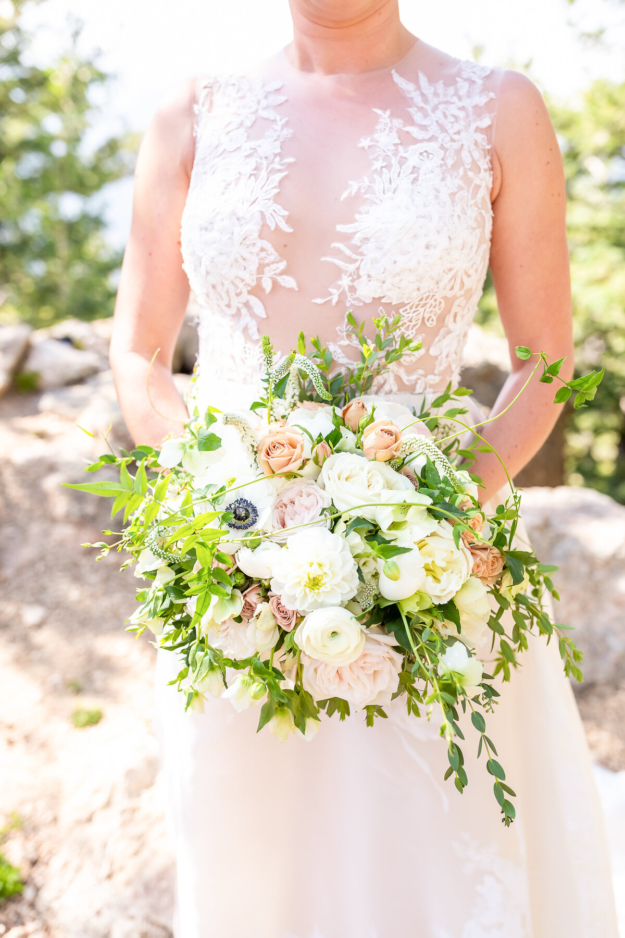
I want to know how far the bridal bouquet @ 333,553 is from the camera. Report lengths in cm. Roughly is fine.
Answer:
71
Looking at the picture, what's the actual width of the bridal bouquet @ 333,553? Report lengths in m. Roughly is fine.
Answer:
0.45
